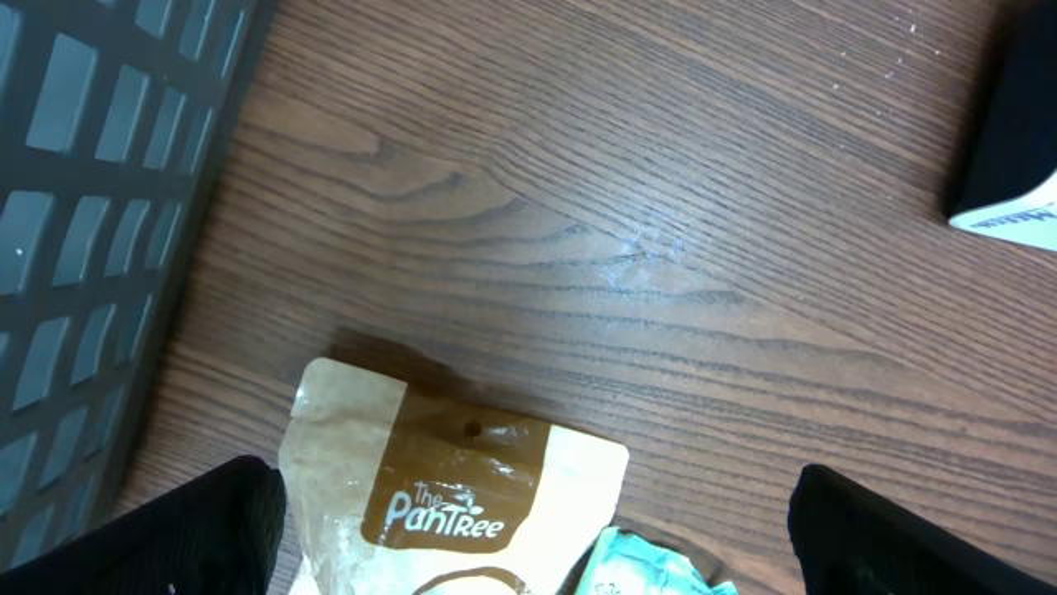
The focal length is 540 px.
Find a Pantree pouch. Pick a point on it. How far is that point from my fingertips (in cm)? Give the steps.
Where the fingertips would meet: at (525, 488), depth ~ 9.5 cm
Pantree pouch: at (453, 495), depth ~ 22.8 cm
Ahead = object depth - fingertip depth = 22.8 - 9.5 = 13.3 cm
Right of the fingertips ~ -3.2 cm
Down from the fingertips ~ 5.0 cm
Straight-line distance = sqrt(ahead**2 + right**2 + down**2) = sqrt(13.3**2 + (-3.2)**2 + 5.0**2) = 14.6 cm
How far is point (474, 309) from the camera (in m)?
0.253
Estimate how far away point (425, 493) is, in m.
0.225
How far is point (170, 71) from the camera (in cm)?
16.0
